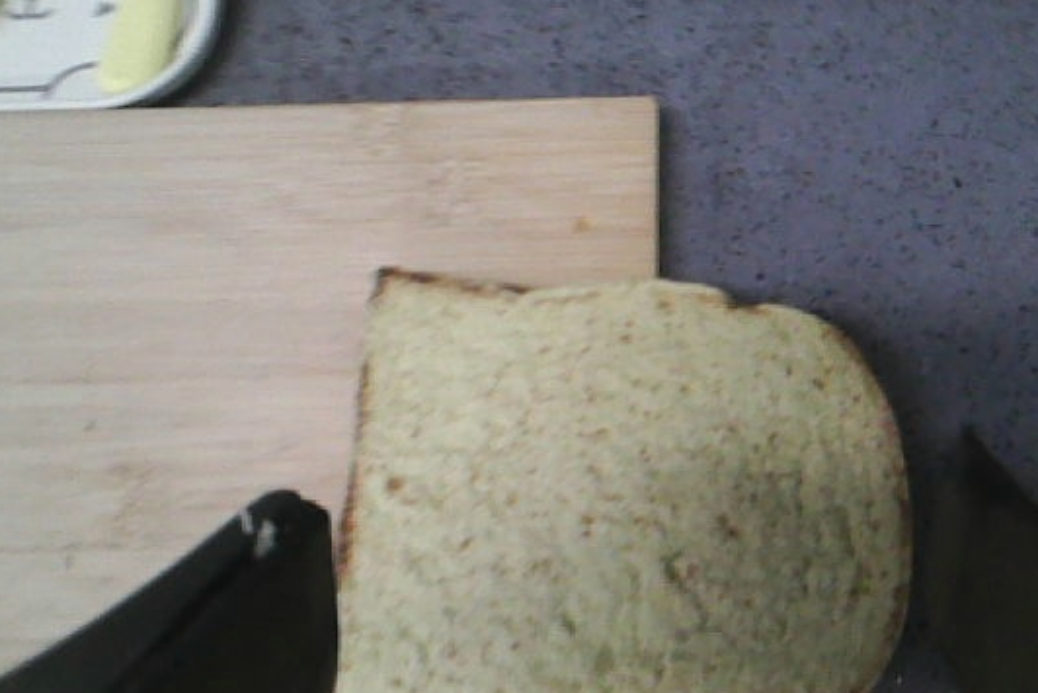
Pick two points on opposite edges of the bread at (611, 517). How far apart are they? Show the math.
Physical size ≈ 14.4 cm
Edges: (346, 508), (908, 528)
Apparent size = √((908 - 346)² + (528 - 508)²) = 562 px
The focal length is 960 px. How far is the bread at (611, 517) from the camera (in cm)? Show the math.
Distance from the camera = focal length · physical size / apparent size = 960 · 14.4 / 562 = 24.6 cm
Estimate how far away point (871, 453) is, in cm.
24.5
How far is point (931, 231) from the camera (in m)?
0.296
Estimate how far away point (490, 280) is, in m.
0.283
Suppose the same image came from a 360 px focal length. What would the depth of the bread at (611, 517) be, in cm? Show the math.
Distance from the camera = focal length · physical size / apparent size = 360 · 14.4 / 562 = 9.2 cm
